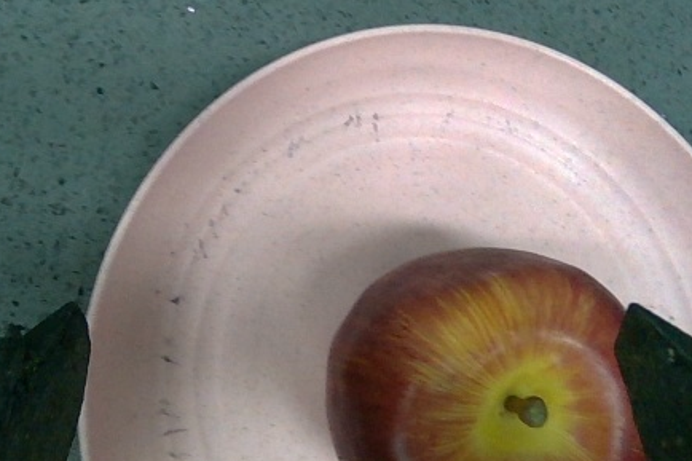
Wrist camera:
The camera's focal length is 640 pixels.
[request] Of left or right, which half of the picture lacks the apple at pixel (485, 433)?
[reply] Left.
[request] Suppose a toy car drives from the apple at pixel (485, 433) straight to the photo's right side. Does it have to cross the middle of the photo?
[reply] No.
